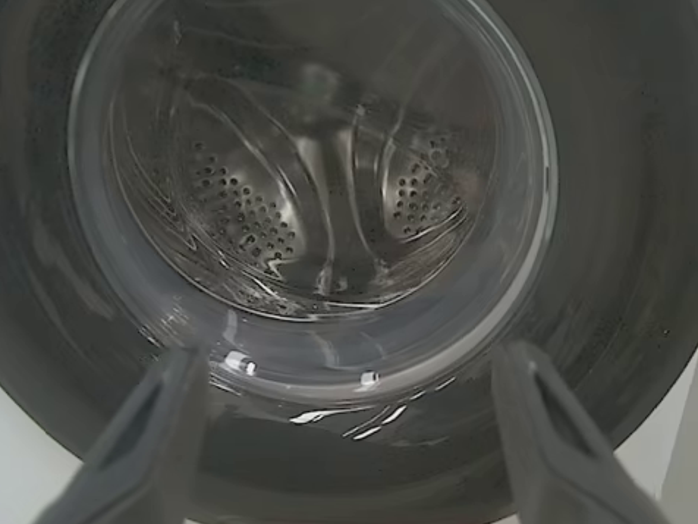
Input: Next, the distance between the drum located at (x=316, y=182) and the surface at (x=472, y=395).
1. 31.0 inches
2. 63.9 inches
3. 15.1 inches
4. 7.3 inches
Output: 4. 7.3 inches
Input: Looking at this photo, what's the depth of the drum located at (x=316, y=182)?
1. 20.2 inches
2. 39.0 inches
Output: 1. 20.2 inches
Input: I want the one farther from the camera, the surface at (x=657, y=335) or the surface at (x=220, y=461).
1. the surface at (x=220, y=461)
2. the surface at (x=657, y=335)
Output: 1. the surface at (x=220, y=461)
Input: What's the length of the vector from the surface at (x=657, y=335) to the surface at (x=203, y=9)?
1. 6.5 inches
2. 26.7 inches
3. 13.2 inches
Output: 3. 13.2 inches
